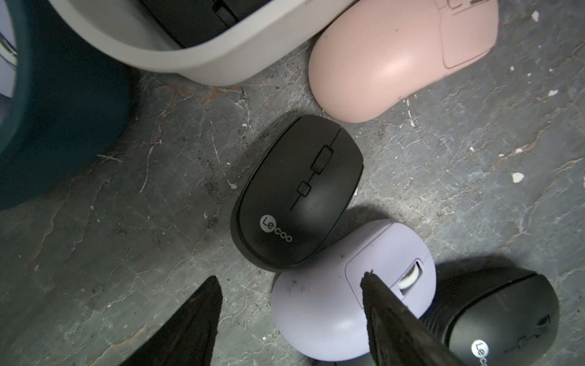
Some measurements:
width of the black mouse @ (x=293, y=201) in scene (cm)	5.6
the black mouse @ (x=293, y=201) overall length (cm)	9.4
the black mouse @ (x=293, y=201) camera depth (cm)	11.5
